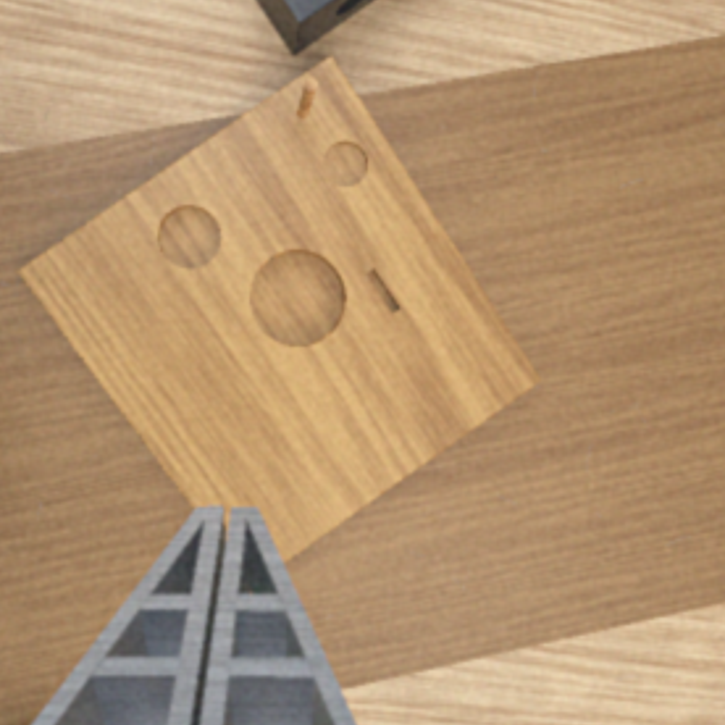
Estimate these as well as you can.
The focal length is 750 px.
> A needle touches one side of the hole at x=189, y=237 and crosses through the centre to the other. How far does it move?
2.5 centimeters
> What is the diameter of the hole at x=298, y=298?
4.0 centimeters
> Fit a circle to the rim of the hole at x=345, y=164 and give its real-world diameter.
1.8 centimeters
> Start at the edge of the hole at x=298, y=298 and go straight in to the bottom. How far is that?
1.2 centimeters
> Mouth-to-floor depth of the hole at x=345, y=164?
0.5 centimeters
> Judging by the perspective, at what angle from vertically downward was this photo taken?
10 degrees
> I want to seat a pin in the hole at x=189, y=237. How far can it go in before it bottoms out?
0.8 centimeters
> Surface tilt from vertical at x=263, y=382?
90 degrees
